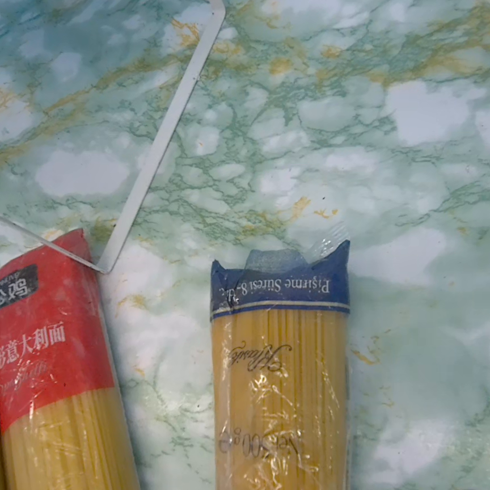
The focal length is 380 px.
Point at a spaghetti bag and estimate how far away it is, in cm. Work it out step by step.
Position in the image: (279, 301)
Opposite edges: (216, 444), (347, 443)
Span in the image = sqrt((347 - 216)^2 + (444 - 443)^2) = 131 px
Real span ≈ 5.9 cm
Distance from the camera = focal length * real span / span in the image = 380 * 5.9 / 131 = 17.1 cm
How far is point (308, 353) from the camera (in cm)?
17.4
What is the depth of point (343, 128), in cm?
23.5
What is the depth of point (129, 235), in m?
0.258
